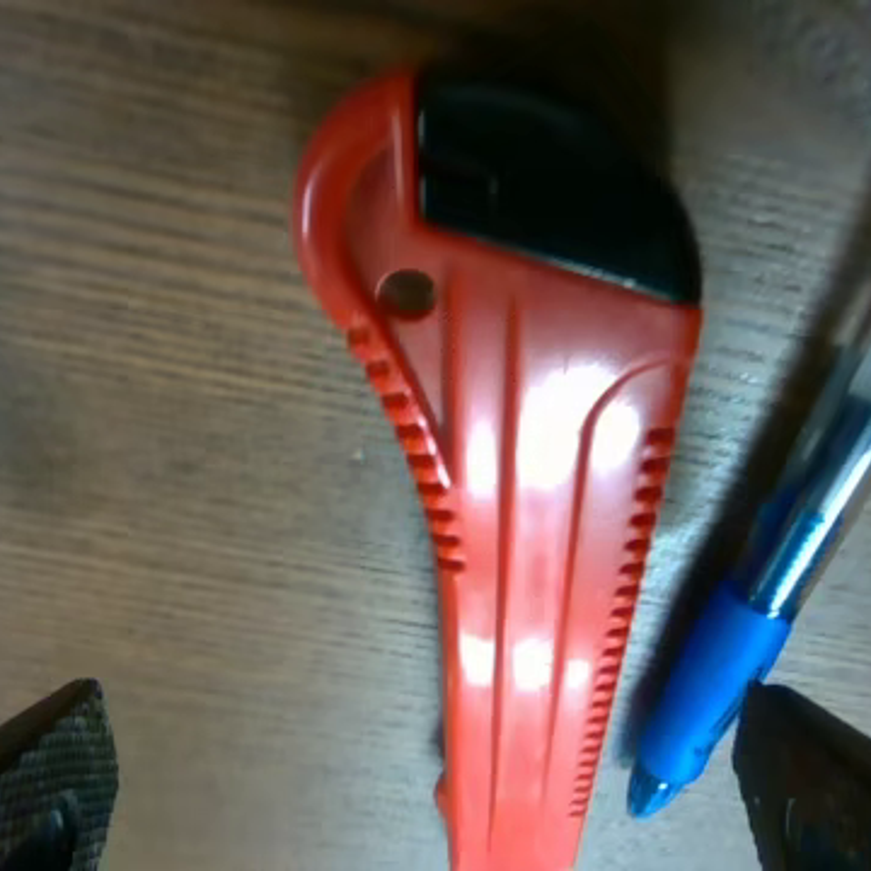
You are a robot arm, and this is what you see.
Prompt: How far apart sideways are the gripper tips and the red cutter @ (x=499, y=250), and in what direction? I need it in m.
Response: 0.006 meters right, more or less.

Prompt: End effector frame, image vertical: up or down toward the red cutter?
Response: Up, in its own frame.

